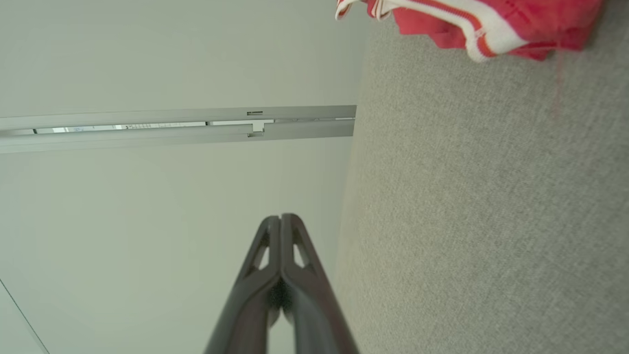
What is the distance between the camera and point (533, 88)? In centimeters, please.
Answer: 16.3 cm
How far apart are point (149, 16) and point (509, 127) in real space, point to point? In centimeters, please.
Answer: 61.0 cm
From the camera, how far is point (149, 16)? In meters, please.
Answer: 0.576 m
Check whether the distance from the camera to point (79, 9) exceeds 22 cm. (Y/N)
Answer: Y
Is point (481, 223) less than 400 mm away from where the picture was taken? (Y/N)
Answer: Y
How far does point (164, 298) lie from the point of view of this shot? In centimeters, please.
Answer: 83.4 cm
